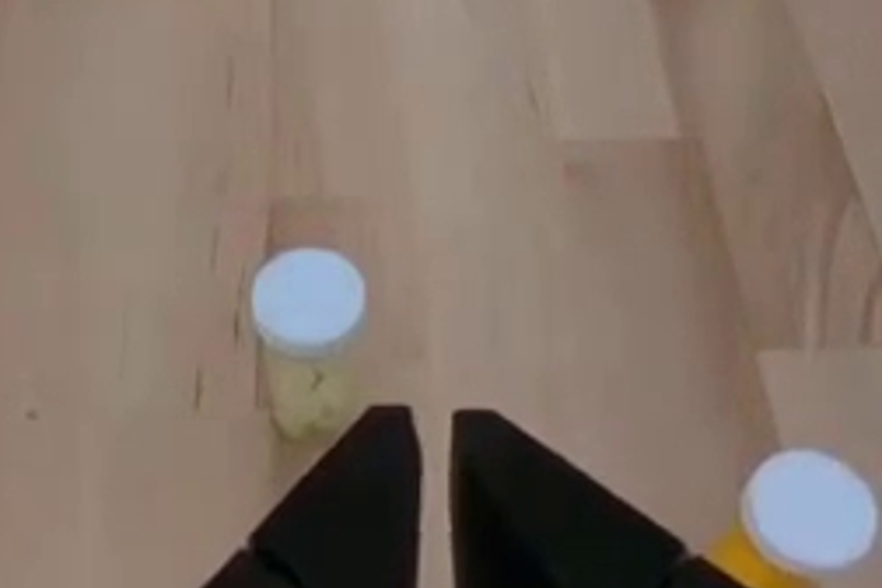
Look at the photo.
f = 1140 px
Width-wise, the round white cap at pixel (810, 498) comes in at 1.1 inches.
